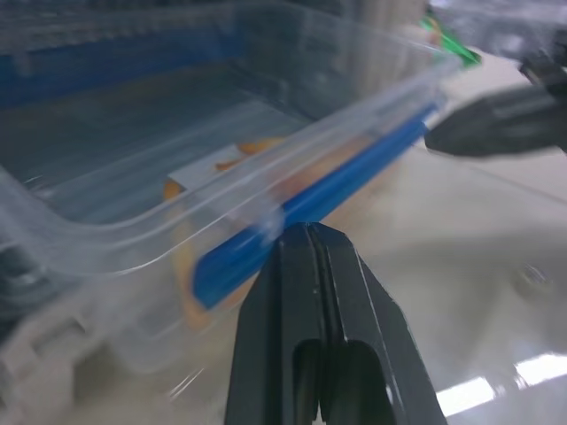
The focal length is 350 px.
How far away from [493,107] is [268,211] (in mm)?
132

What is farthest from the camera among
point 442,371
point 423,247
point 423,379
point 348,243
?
point 423,247

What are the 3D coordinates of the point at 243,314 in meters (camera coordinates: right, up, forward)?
(-0.008, -0.019, 0.067)

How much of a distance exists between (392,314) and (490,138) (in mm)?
147

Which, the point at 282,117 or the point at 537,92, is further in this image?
the point at 282,117

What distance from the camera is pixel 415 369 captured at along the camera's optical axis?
0.057 meters

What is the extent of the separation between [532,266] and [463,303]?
2.20 inches

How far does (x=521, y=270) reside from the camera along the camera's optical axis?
0.652ft

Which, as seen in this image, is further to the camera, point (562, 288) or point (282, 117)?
point (282, 117)

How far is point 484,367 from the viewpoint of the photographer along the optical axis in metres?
0.154

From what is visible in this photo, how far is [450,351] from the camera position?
161 millimetres

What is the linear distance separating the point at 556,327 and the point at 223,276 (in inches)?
6.90

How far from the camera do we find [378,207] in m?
0.242

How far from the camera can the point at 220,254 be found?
3.63 inches

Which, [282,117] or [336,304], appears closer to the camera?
[336,304]

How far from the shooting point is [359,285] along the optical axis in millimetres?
67

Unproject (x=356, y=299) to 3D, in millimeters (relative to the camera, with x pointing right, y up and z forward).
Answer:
(13, -16, 64)

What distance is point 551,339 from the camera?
0.166 meters

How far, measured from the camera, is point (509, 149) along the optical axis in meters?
0.173

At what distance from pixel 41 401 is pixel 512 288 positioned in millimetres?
222

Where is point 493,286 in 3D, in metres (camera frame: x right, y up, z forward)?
(0.116, -0.040, 0.190)

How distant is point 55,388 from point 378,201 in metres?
0.207

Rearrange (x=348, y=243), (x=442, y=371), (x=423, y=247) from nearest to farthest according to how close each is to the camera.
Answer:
(x=348, y=243)
(x=442, y=371)
(x=423, y=247)
